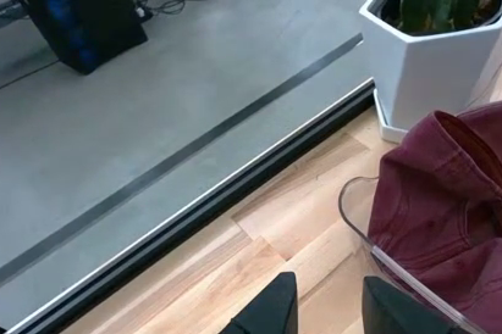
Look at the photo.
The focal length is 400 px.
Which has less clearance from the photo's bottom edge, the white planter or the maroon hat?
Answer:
The maroon hat
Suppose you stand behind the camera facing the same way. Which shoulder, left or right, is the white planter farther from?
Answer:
Left
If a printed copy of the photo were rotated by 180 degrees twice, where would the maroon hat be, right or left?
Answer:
Right
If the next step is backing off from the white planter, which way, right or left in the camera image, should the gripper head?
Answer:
Left
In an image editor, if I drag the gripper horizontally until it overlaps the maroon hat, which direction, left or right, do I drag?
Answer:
Right
